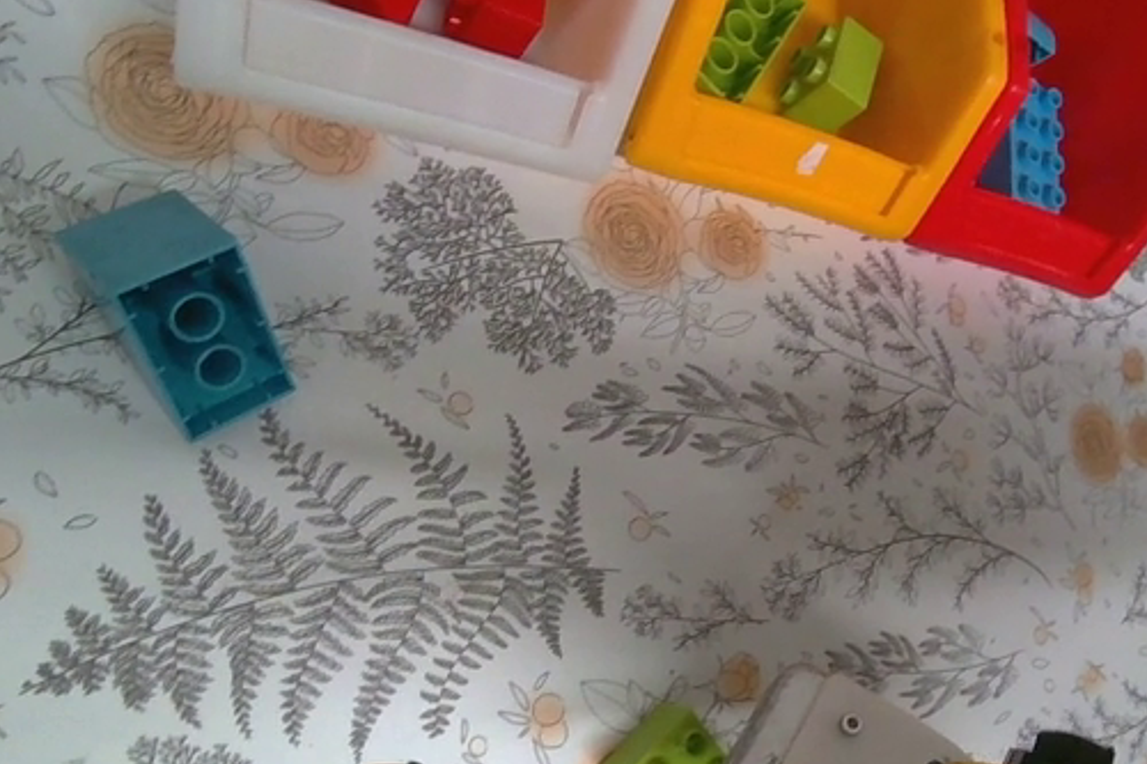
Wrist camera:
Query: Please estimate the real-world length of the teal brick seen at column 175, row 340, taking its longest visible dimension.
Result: Measured end to end, the teal brick seen at column 175, row 340 is approximately 5.9 centimeters.
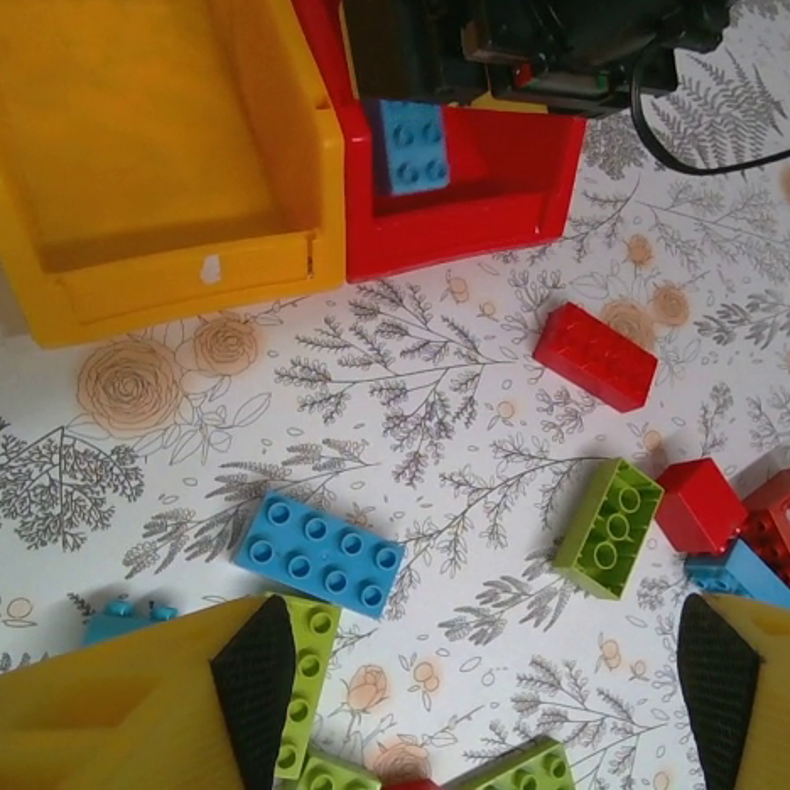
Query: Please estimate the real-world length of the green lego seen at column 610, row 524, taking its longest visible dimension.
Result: Measured end to end, the green lego seen at column 610, row 524 is approximately 6.6 centimeters.
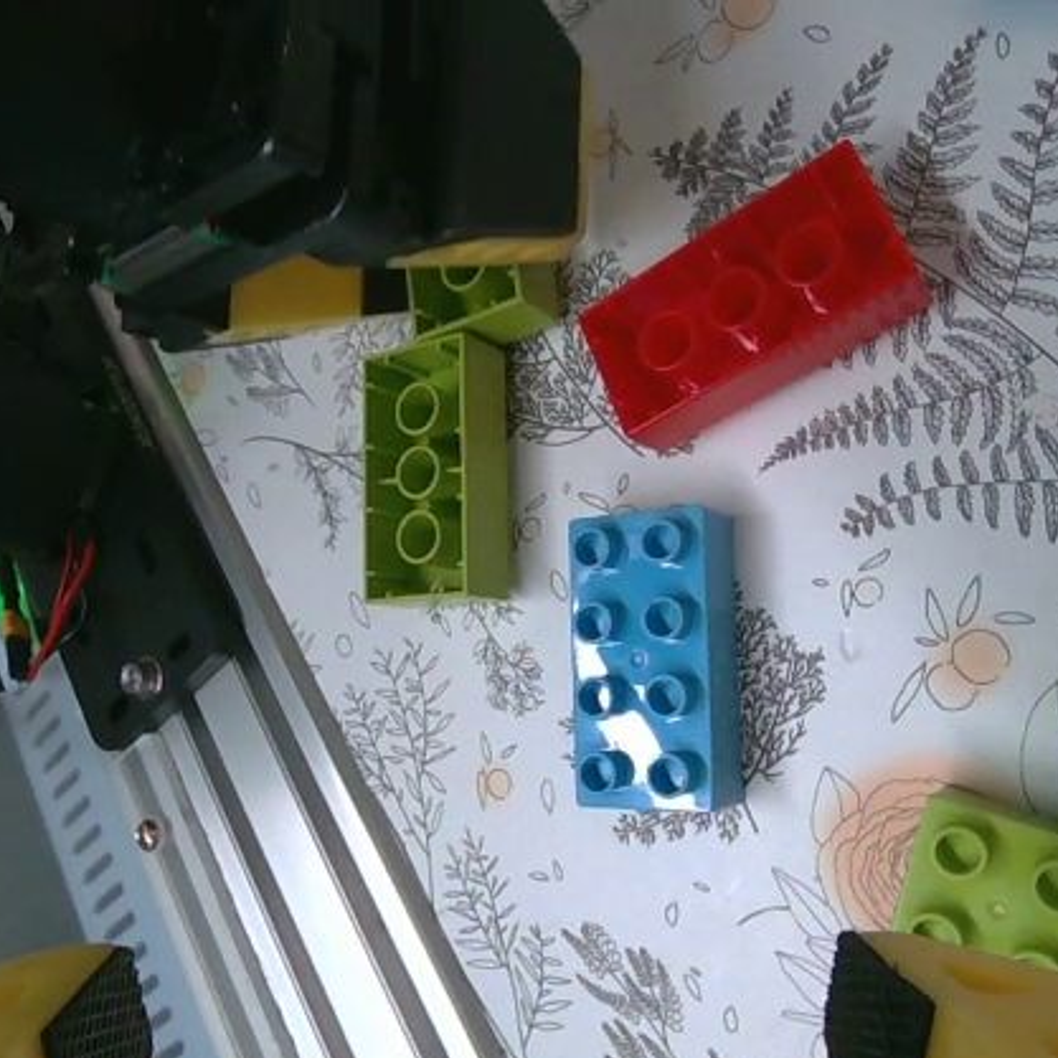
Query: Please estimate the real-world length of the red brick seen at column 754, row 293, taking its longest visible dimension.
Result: Measured end to end, the red brick seen at column 754, row 293 is approximately 6.4 centimeters.
